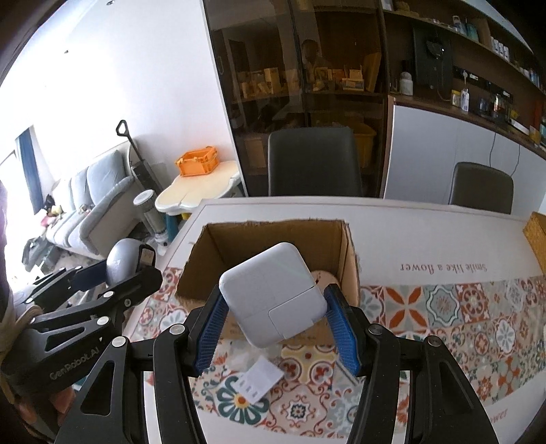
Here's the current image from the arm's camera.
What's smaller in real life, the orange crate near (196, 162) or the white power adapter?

white power adapter

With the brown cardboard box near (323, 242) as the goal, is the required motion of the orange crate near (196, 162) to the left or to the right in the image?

right

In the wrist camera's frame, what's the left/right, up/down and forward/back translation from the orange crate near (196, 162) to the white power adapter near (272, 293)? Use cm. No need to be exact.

57 to the right, 55 down and 128 back

